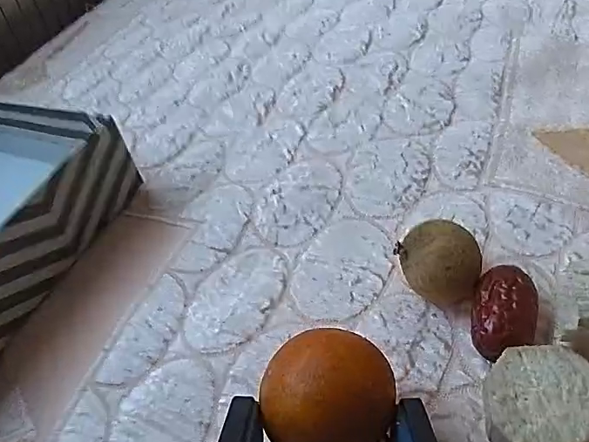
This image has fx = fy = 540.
The breadth of the tan fruit seen at (440, 255) is about twenty-two millimetres.
